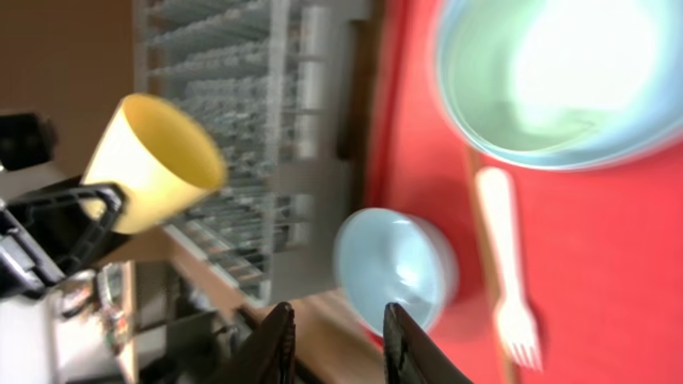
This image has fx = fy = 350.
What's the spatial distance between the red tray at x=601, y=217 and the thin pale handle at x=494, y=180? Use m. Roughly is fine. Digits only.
0.07
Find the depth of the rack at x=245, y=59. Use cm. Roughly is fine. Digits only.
50
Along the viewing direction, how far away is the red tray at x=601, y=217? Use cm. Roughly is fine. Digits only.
23
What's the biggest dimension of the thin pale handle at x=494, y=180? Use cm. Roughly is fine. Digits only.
10
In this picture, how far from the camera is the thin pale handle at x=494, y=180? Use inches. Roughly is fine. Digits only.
11
